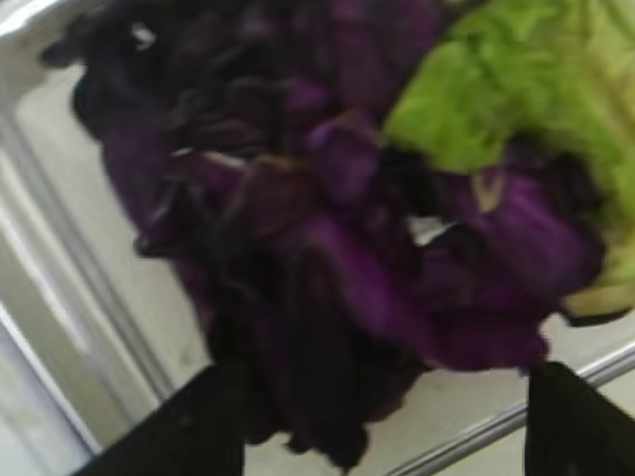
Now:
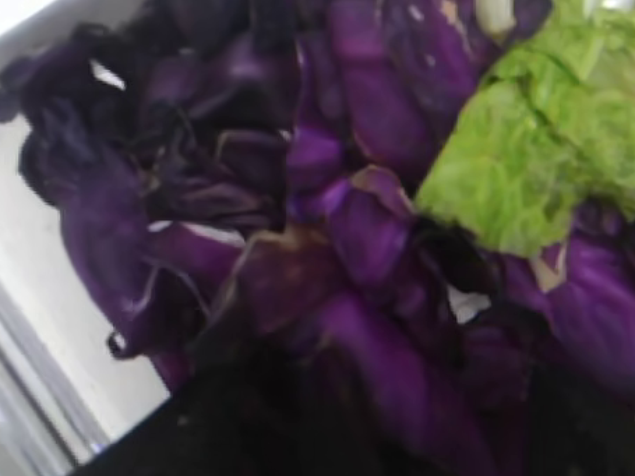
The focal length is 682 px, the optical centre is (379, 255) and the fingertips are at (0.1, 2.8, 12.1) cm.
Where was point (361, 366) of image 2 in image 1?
[335, 269]
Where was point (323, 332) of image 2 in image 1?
[306, 240]
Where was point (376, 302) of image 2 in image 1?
[348, 218]
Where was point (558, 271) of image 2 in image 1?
[494, 194]
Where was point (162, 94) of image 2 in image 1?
[188, 48]
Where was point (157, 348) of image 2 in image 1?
[174, 250]
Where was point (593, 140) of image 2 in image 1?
[526, 89]
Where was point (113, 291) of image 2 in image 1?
[140, 204]
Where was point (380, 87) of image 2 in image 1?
[360, 45]
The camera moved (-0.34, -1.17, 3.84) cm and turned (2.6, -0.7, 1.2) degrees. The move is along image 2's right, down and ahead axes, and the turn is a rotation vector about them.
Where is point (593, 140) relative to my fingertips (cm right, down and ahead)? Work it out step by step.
Same point in image 1: (526, 89)
Lens distortion: small
With the camera's turn undone = (526, 89) rotated by (-2.6, 0.7, -1.2) degrees = (530, 118)
Parallax in x = 530 - 593 = -63 px
Pixels from centre = 530 - 379 = 151 px
Depth = (focal length · move right - pixels from centre · move ahead) / parallax = (682 · (-0.34) - 151 · 3.84) / (-63) = (-231.88 - 579.84) / (-63) = -811.72 / (-63) = 12.9 cm
Right of the camera = (x - centre x) · depth / focal length = (593 - 379) · 12.9 / 682 = 4.0 cm
Down from the camera = (y - centre y) · depth / focal length = (140 - 255) · 12.9 / 682 = -2.2 cm
From the fingertips = (right, down, depth) - fingertips = (4.0, -2.2, 12.9) - (0.1, 2.8, 12.1) = (3.9, -5.0, 0.8) cm
Between the fingers? no
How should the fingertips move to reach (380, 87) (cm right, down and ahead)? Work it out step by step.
Same point in image 1: (360, 45)
Lens distortion: small
With the camera's turn undone = (360, 45) rotated by (-2.6, 0.7, -1.2) degrees = (365, 79)
Parallax in x = 365 - 380 = -15 px
Pixels from centre = 365 - 379 = -14 px
Depth = (focal length · move right - pixels from centre · move ahead) / parallax = (682 · (-0.34) - (-14) · 3.84) / (-15) = (-231.88 - (-53.76)) / (-15) = -178.12 / (-15) = 11.9 cm
Right of the camera = (x - centre x) · depth / focal length = (380 - 379) · 11.9 / 682 = 0.0 cm
Down from the camera = (y - centre y) · depth / focal length = (87 - 255) · 11.9 / 682 = -2.9 cm
From the fingertips = (right, down, depth) - fingertips = (0.0, -2.9, 11.9) - (0.1, 2.8, 12.1) = (-0.1, -5.7, -0.2) cm
Between the fingers? no
